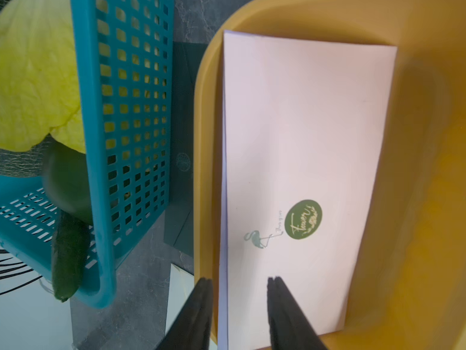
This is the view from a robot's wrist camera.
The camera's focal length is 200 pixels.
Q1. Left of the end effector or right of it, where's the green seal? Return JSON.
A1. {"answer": "right"}

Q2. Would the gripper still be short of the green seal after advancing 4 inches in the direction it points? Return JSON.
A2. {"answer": false}

